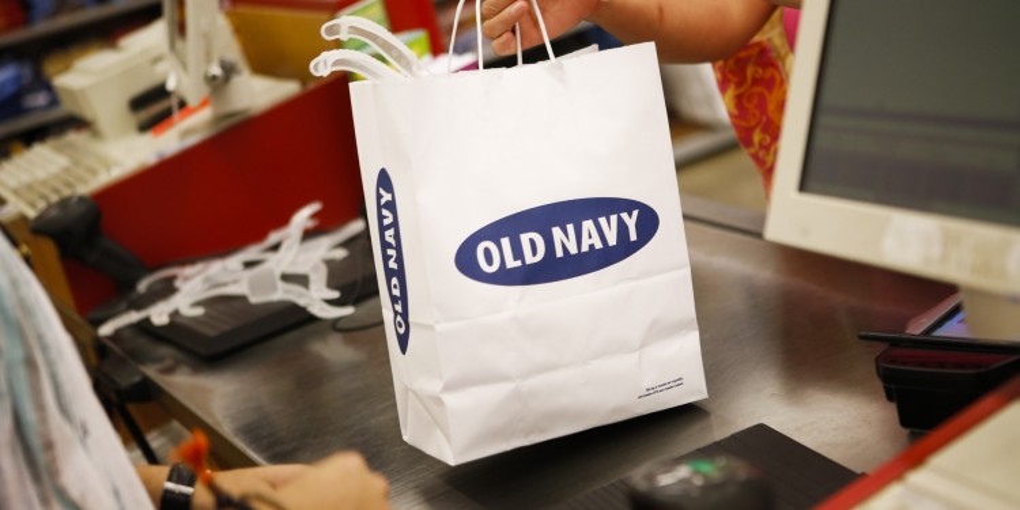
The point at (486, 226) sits 135 cm from the camera.
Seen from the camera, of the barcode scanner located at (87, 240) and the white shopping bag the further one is the barcode scanner.
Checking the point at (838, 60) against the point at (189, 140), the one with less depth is the point at (838, 60).
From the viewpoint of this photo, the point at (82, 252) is 216 cm away.
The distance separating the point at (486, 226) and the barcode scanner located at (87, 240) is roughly 99 cm.
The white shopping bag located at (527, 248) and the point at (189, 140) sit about 111 cm from each other.
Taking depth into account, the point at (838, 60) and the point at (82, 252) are 126 cm apart.
